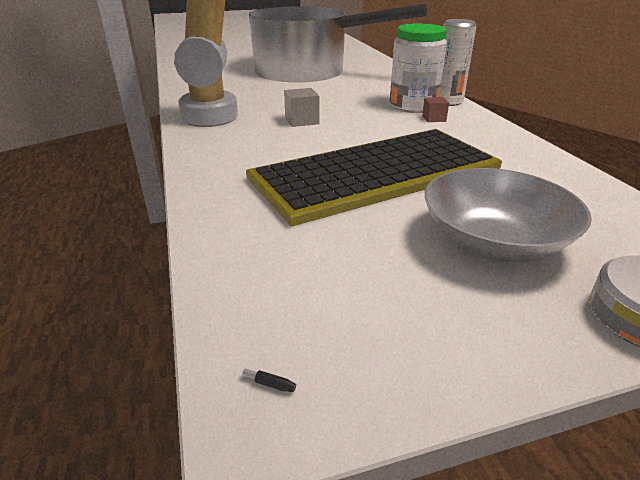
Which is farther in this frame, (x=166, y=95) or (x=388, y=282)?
(x=166, y=95)

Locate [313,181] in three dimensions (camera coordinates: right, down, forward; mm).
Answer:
(-8, -68, 542)

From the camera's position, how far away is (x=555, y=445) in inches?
51.65

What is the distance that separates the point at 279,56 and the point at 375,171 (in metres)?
0.482

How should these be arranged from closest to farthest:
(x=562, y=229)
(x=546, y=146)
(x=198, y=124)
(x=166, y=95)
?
1. (x=562, y=229)
2. (x=546, y=146)
3. (x=198, y=124)
4. (x=166, y=95)

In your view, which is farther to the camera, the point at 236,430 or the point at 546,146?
the point at 546,146

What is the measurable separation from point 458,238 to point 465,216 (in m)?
0.090

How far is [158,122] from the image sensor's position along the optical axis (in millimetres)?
3489

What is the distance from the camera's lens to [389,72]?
3.331ft

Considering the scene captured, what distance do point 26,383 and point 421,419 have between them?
5.235 ft

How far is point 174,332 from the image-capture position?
1.195ft

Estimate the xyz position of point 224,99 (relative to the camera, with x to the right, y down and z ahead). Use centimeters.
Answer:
(-15.2, -22.3, 74.1)

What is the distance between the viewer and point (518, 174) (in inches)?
19.62

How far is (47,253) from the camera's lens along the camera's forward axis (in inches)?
82.12

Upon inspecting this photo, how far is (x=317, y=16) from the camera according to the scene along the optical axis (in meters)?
1.049

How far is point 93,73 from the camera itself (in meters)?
3.198

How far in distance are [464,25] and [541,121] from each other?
3155 mm
